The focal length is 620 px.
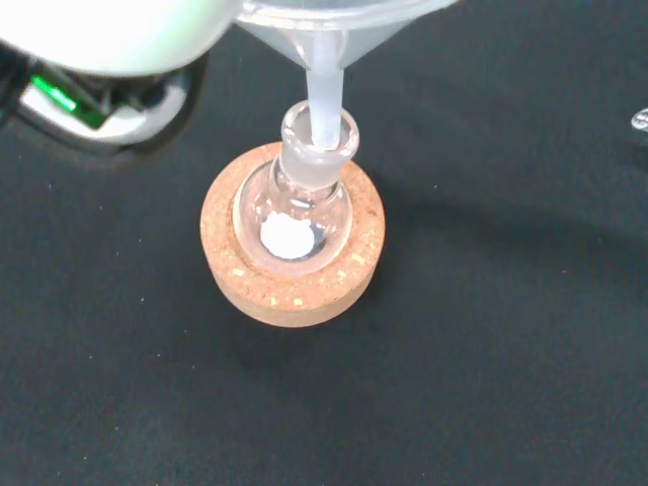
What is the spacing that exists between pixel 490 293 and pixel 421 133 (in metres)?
0.09

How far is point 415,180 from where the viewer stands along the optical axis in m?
0.31

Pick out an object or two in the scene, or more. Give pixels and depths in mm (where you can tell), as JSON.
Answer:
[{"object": "cork ring", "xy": [292, 294]}, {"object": "small round-bottom flask", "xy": [292, 213], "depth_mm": 246}]

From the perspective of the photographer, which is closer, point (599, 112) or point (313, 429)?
point (313, 429)

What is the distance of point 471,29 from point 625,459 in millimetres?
229

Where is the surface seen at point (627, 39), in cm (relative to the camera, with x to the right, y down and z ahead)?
(16.7, -11.4, 34.8)

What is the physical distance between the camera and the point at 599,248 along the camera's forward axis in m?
0.30

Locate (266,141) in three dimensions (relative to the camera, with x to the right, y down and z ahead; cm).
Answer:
(-3.0, -5.2, 31.1)

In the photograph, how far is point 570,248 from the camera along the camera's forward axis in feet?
0.98

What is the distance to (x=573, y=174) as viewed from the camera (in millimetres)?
313

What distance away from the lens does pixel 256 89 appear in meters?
0.32

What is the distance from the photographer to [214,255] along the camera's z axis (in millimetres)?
258

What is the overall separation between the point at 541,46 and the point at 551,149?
65 mm

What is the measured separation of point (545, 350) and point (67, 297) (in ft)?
0.70

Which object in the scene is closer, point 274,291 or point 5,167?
point 274,291

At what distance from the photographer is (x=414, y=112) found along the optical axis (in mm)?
322

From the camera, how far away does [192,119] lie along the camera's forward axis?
1.027ft

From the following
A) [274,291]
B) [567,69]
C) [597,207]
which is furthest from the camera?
[567,69]
